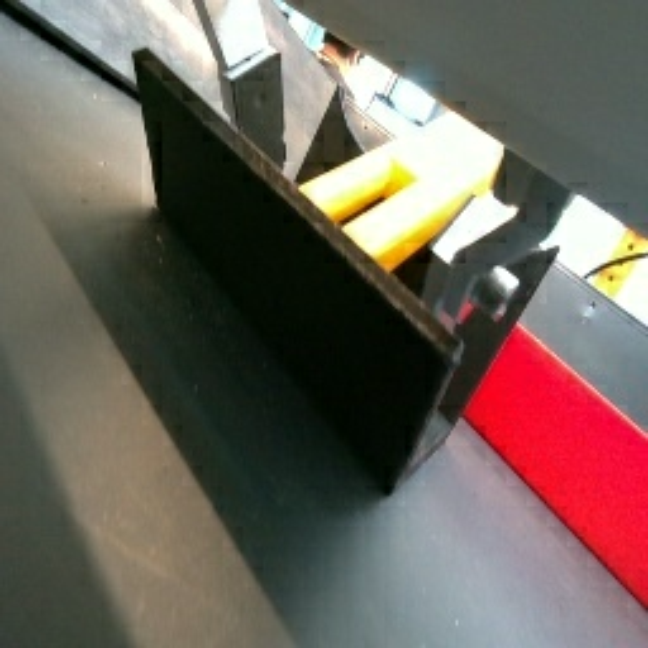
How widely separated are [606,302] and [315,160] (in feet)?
1.594

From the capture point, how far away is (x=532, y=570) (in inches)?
5.17

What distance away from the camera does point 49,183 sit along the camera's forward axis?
0.114 metres

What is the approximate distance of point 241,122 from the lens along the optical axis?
0.465 ft

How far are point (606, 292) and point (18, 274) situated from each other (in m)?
0.671

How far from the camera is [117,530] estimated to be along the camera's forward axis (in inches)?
2.08

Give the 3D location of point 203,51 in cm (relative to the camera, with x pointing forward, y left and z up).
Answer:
(37.1, 10.7, 19.3)

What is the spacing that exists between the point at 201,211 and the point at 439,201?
0.090m

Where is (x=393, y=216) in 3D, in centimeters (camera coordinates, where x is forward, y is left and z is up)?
(14.2, -2.8, 2.9)

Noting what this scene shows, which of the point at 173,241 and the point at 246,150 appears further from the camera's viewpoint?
the point at 173,241

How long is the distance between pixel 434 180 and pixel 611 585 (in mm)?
157

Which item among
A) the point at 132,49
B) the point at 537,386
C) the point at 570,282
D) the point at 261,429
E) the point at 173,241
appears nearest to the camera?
the point at 261,429

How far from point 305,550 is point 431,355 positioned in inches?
1.44

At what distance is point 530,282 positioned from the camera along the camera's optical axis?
0.155m

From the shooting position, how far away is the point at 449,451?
0.547 feet

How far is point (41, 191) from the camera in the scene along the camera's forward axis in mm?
107

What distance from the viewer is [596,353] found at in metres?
0.501

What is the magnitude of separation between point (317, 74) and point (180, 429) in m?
0.604

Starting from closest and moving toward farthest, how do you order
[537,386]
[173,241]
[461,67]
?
[461,67], [173,241], [537,386]

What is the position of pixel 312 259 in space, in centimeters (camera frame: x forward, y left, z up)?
(9.3, 0.1, 1.1)

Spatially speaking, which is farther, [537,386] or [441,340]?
[537,386]

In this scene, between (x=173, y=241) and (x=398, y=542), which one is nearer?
(x=398, y=542)

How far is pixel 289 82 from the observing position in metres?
0.517
